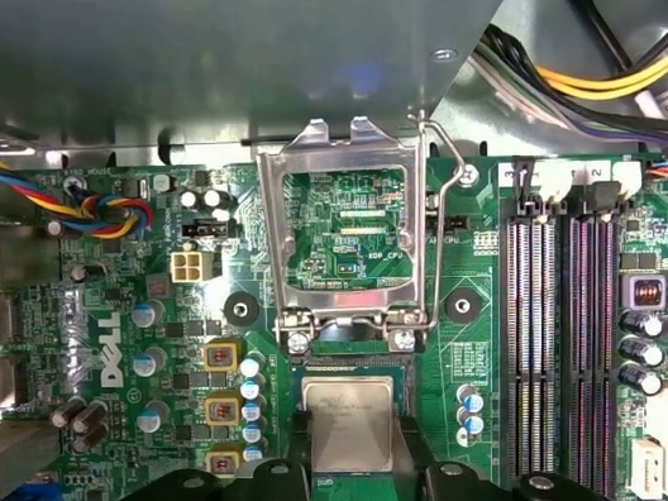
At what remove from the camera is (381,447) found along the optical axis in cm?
16.4

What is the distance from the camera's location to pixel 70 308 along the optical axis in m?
0.174

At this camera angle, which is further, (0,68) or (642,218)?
(642,218)

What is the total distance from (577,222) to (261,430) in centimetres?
12.5

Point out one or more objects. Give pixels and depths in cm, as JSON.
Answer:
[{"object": "cpu", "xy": [348, 420], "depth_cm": 16.5}, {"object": "socket", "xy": [351, 362], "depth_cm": 16.7}]

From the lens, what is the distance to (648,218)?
0.167 metres

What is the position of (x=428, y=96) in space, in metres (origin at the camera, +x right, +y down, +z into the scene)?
(0.024, -0.039, 0.129)

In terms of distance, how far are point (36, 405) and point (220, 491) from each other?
0.353 ft

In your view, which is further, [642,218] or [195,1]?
[642,218]

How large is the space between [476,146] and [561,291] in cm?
5.8

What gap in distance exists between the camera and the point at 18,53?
0.313ft

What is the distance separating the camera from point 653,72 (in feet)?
0.408

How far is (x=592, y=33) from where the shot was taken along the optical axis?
0.577 ft

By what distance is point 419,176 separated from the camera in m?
0.142

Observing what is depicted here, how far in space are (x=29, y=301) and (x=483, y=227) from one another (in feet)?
0.524

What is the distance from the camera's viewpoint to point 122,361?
173 mm

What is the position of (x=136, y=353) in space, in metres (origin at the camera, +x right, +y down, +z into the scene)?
(-0.069, 0.036, 0.173)

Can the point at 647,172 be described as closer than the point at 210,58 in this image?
No
